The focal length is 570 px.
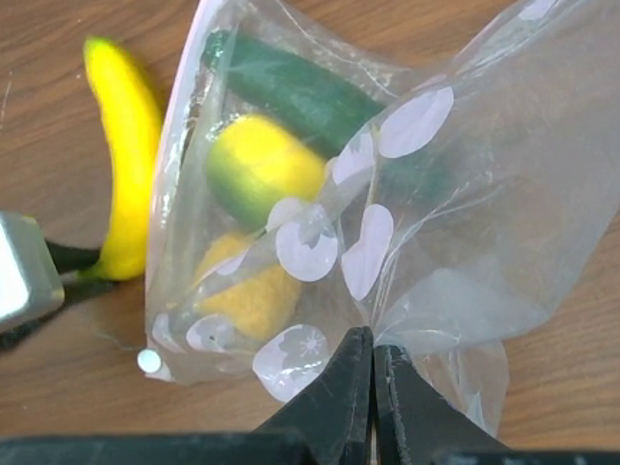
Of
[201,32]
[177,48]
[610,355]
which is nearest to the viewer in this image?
[610,355]

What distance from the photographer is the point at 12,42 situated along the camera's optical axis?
423 mm

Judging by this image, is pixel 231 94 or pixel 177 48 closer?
pixel 231 94

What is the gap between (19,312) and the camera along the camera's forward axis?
0.719 ft

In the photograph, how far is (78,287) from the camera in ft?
1.138

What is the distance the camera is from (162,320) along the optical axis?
34.7cm

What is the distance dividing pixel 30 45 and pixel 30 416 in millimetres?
256

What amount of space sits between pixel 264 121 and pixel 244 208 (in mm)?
50

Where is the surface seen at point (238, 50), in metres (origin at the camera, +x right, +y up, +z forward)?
(-0.040, 0.104, 0.340)

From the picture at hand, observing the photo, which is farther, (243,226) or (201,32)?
(201,32)

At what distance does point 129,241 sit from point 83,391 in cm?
12.2

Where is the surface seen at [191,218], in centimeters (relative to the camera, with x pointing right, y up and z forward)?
(-6.7, 0.7, 33.8)

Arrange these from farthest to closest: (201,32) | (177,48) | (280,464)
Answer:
(177,48), (201,32), (280,464)

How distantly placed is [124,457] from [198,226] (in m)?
0.307

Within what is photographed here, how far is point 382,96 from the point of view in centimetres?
34.3

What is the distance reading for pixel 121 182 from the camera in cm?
34.6

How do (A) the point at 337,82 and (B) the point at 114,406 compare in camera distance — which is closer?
(A) the point at 337,82

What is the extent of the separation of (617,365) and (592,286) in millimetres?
49

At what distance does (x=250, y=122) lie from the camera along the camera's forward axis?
0.322 m

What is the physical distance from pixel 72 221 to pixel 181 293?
118mm

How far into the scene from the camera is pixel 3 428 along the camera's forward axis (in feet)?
1.351

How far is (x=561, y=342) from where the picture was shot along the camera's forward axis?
0.317m

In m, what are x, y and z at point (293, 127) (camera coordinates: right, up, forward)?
(-0.008, 0.057, 0.314)
